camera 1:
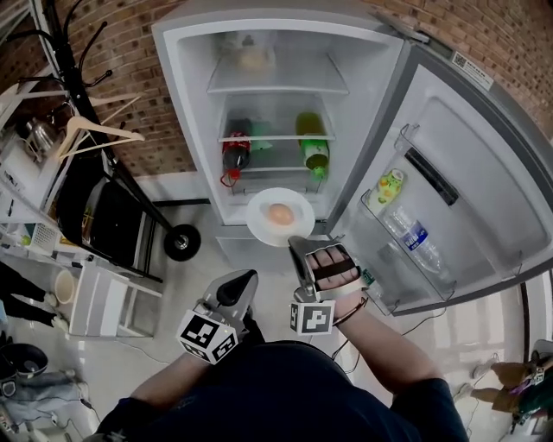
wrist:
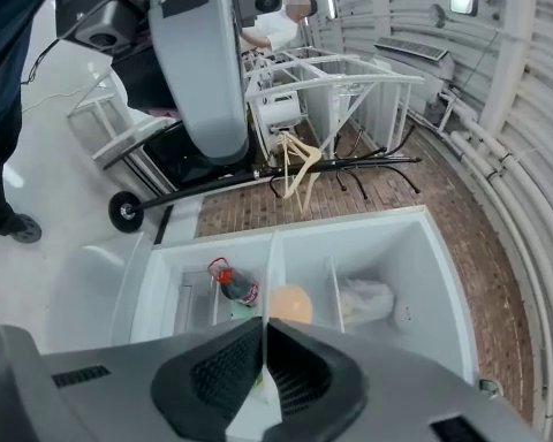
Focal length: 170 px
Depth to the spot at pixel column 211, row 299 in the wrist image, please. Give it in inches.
19.2

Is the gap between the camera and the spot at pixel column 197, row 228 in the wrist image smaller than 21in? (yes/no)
No.

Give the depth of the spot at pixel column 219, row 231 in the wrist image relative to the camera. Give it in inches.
49.5

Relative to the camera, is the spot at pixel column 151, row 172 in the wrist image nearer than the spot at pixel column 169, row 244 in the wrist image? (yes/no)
No.

